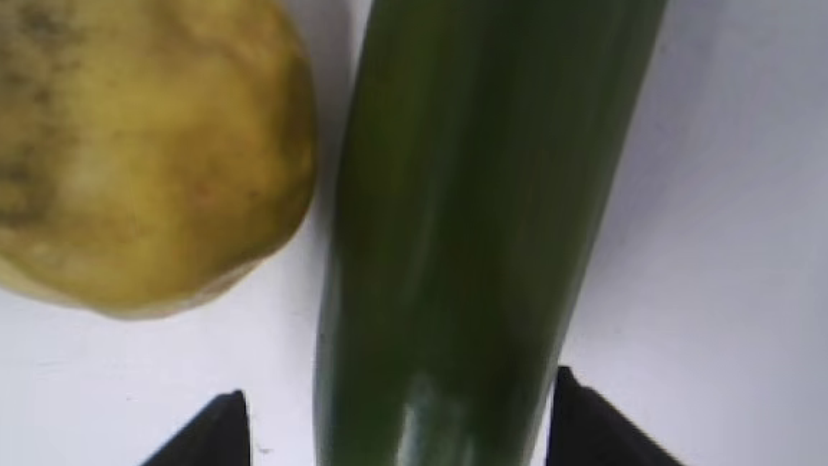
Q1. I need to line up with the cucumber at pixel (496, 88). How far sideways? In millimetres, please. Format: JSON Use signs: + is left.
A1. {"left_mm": -15}

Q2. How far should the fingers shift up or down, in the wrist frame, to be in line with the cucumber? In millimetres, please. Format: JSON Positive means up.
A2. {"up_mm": 56}

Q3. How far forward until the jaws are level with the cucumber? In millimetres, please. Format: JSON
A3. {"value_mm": 9}

